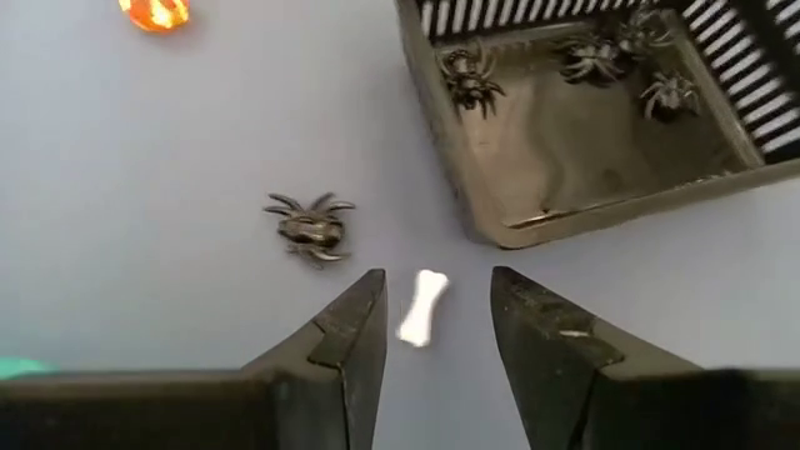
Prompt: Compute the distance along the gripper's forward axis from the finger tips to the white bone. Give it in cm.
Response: 2.3 cm

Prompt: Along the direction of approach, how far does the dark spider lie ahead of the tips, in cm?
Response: 3.8 cm

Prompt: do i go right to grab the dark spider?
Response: no

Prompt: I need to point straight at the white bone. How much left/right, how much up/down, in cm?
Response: left by 0.2 cm, down by 1.8 cm

